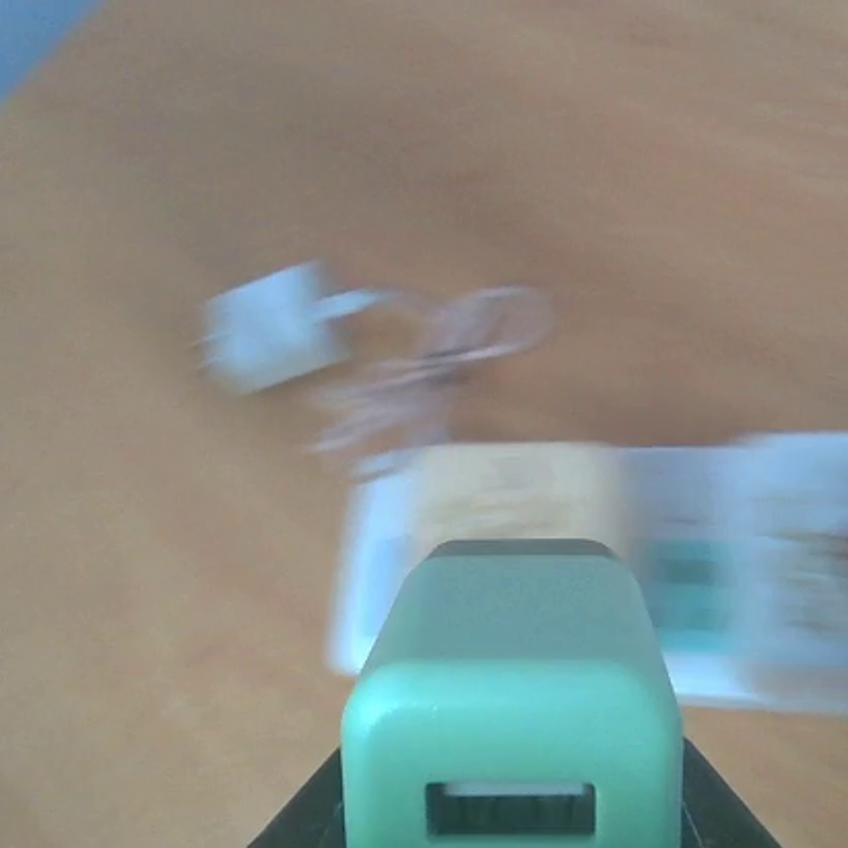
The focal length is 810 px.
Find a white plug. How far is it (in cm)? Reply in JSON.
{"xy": [269, 335], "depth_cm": 32.8}
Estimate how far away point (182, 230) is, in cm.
39.7
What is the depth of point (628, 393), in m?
0.304
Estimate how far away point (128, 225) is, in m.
0.409
